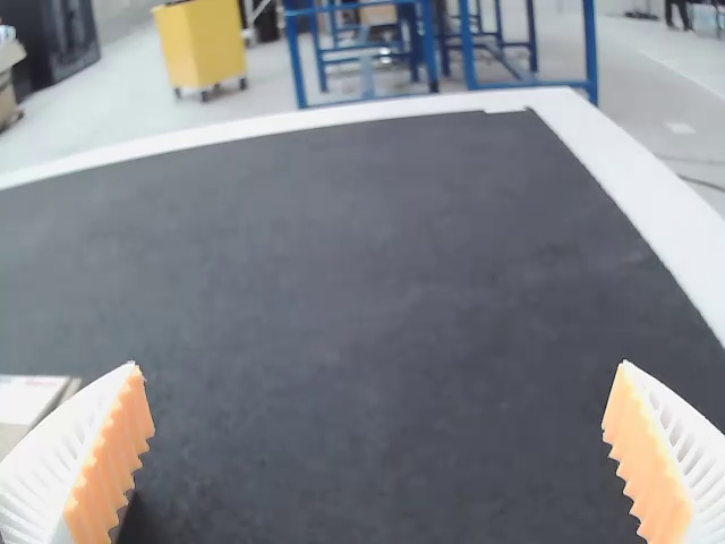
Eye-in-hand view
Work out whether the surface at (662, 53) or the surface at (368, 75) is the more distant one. the surface at (662, 53)
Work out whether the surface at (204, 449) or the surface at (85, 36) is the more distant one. the surface at (85, 36)
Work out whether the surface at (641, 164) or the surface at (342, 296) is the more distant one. the surface at (641, 164)
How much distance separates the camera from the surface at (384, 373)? 42.0 centimeters
